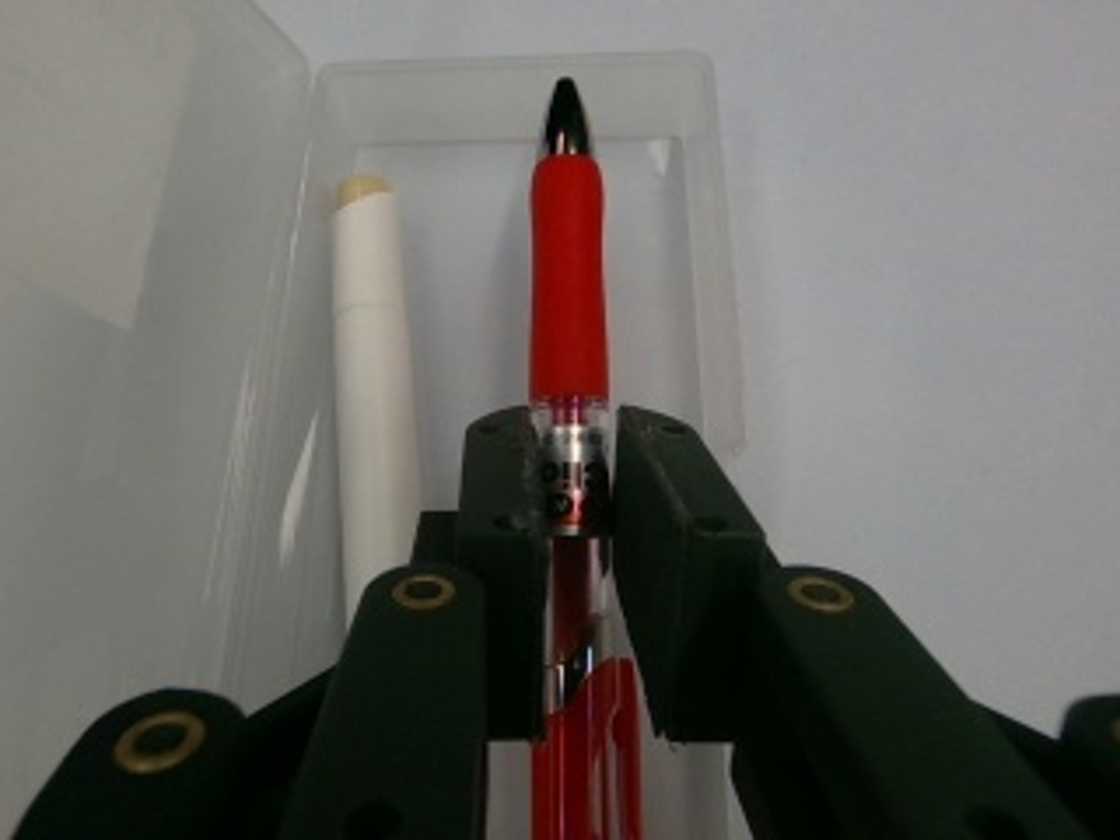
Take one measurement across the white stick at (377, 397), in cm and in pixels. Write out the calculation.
Physical span ≈ 1.3 cm
Opposite edges: (339, 399), (416, 396)
Apparent span = √((416 − 339)² + (399 − 396)²) = 77 px
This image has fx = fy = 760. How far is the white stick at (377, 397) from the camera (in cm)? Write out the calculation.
Distance = focal length × physical span / apparent span = 760 × 1.3 / 77 = 12.8 cm
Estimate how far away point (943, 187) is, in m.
0.144
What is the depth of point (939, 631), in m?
0.117
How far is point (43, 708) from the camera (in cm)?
12.4
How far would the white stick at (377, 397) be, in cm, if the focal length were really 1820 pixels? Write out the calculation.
Distance = focal length × physical span / apparent span = 1820 × 1.3 / 77 = 30.7 cm
